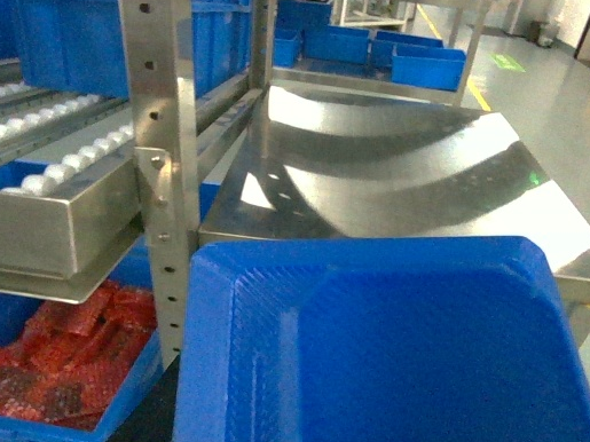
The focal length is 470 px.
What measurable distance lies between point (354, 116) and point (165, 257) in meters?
0.574

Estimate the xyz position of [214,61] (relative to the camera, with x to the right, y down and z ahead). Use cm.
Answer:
(-15.9, -31.8, 92.5)

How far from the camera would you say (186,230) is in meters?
0.536

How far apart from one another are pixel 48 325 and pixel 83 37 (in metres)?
0.549

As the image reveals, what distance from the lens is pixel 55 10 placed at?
0.786m

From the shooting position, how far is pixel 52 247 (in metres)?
0.392

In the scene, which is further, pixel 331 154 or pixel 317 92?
pixel 317 92

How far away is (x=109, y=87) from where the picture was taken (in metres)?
0.837

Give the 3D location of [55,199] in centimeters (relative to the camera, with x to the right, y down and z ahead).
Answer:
(-19.3, -1.7, 37.6)

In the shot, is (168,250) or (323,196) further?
(323,196)

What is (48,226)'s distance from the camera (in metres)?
0.384

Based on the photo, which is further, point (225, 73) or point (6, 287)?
point (225, 73)

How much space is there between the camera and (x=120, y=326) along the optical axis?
0.955 meters

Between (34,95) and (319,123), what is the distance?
1.782ft

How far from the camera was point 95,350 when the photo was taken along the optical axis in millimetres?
881

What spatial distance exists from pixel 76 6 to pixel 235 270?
2.839 ft

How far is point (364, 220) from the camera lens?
24.96 inches

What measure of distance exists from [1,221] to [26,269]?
0.048 metres

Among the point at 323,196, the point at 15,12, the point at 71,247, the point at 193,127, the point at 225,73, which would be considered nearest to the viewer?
the point at 71,247

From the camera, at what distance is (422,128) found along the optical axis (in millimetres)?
951

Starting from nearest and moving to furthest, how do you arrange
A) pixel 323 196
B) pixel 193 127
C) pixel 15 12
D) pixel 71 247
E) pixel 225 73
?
1. pixel 71 247
2. pixel 193 127
3. pixel 323 196
4. pixel 15 12
5. pixel 225 73

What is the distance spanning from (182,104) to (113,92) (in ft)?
1.458

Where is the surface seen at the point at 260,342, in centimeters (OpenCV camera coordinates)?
(-0.5, 1.8, 6.8)
